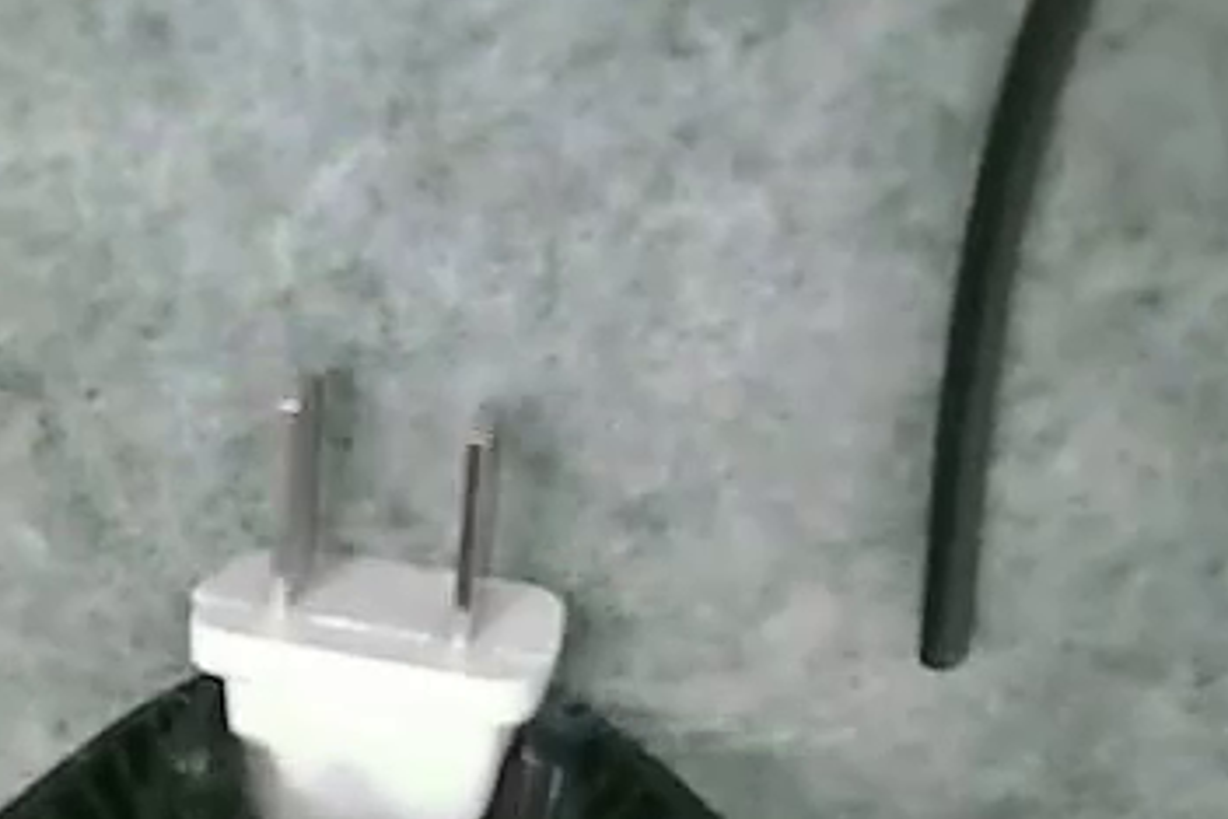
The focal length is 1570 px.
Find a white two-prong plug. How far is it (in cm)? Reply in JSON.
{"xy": [383, 680], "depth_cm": 11.3}
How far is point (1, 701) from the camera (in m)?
0.127
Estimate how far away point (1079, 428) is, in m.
0.111
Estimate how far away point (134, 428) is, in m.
0.116
